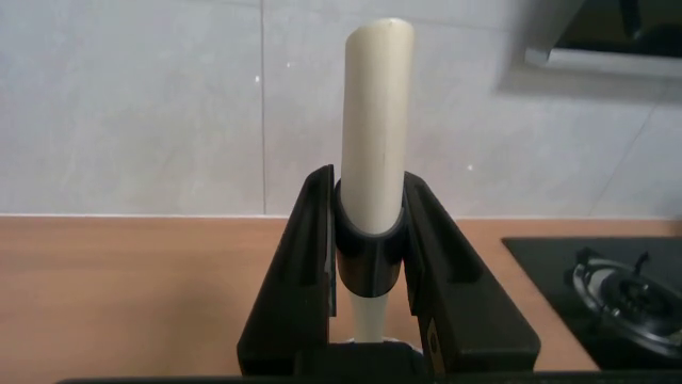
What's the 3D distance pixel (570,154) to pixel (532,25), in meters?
0.343
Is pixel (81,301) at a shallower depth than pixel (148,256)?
Yes
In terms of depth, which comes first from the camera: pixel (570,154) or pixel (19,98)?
pixel (19,98)
